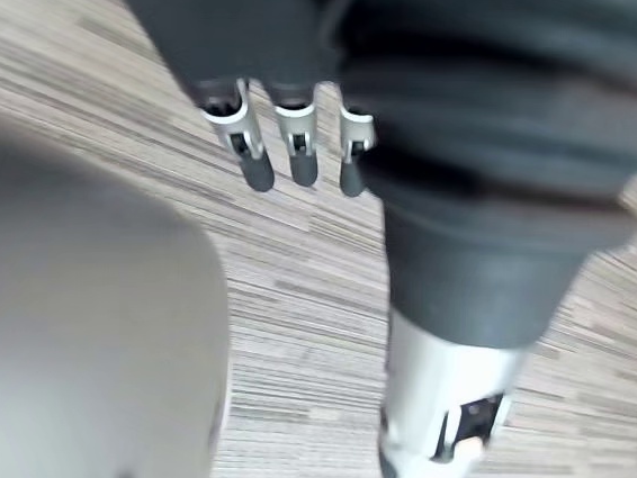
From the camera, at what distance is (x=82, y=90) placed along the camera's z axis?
1.641 ft

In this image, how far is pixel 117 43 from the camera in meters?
0.54

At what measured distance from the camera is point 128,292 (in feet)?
0.29

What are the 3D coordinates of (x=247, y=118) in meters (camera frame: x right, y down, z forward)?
(-0.025, -0.043, 0.127)

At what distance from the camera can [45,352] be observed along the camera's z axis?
0.07m

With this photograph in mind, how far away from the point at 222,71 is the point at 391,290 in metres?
0.06

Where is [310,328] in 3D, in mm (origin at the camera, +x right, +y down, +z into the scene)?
(-14, 151, 563)

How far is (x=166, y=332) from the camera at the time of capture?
91 millimetres

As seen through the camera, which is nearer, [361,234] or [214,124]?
[214,124]

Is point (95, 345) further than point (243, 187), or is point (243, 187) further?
point (243, 187)

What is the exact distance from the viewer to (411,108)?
0.154ft

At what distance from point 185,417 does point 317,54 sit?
0.303 feet

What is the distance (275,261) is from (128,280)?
18.73 inches

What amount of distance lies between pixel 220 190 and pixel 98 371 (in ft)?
1.63

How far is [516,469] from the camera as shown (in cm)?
68.4

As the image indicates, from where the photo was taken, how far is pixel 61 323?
7.5 cm

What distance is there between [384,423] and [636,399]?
134.9cm

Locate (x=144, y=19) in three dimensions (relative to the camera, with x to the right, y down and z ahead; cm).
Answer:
(-3.3, -4.1, 6.9)

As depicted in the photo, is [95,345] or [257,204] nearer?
[95,345]

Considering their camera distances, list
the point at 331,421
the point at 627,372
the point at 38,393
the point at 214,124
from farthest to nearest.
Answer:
1. the point at 627,372
2. the point at 331,421
3. the point at 214,124
4. the point at 38,393

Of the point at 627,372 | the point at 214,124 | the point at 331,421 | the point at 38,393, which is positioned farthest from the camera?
the point at 627,372

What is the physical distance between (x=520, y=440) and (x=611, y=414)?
401 millimetres

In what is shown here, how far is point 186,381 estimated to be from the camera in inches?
3.60
